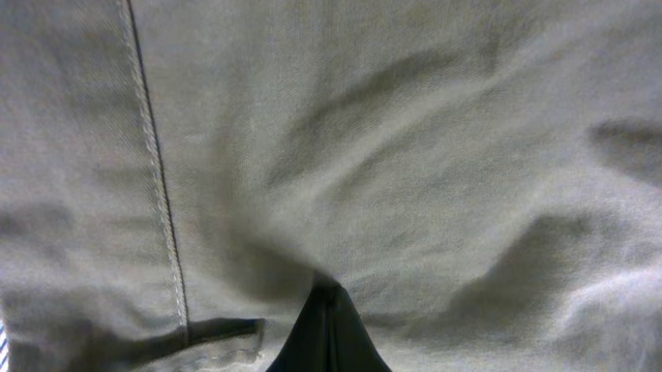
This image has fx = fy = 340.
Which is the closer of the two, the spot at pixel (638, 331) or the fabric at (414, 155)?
I'd say the fabric at (414, 155).
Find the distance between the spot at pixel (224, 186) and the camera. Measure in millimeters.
It's 77 millimeters away.
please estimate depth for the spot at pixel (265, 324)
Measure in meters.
The spot at pixel (265, 324) sits about 0.093 meters away.
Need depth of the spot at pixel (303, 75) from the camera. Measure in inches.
I'd say 2.8 inches.
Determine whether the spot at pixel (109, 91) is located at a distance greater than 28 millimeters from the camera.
Yes.
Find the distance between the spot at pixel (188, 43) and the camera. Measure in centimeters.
About 6.5 centimeters.
